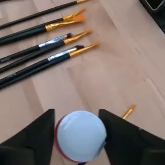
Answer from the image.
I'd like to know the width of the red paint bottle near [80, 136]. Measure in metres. About 0.03 m.
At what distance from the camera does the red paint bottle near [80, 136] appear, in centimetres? About 8 cm.
